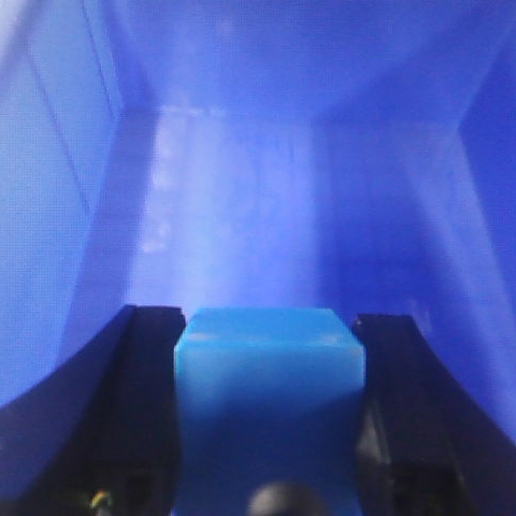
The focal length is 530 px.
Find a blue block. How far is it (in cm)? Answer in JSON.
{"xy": [270, 381], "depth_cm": 9.2}
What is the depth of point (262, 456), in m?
0.095
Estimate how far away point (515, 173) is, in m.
0.391
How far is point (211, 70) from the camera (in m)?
0.444
